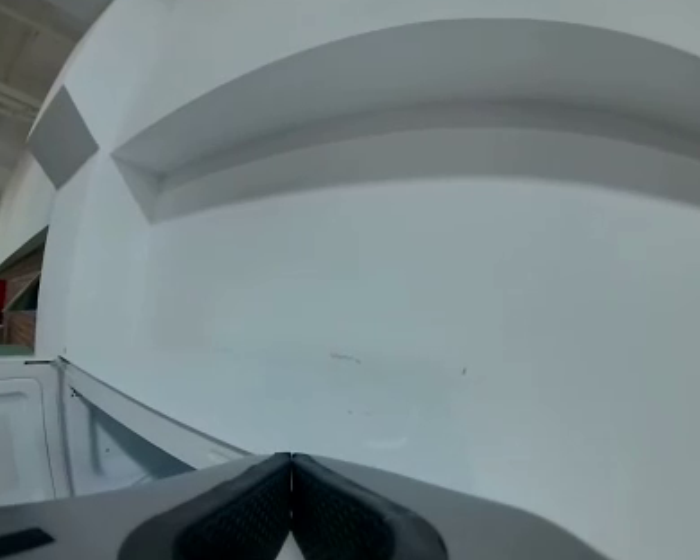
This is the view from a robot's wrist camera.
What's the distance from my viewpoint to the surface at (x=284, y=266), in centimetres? Around 47.4 centimetres
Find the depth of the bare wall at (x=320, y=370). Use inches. Around 16.4 inches
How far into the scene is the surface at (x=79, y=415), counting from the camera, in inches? Around 8.4 inches
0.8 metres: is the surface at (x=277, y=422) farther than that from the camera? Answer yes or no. No
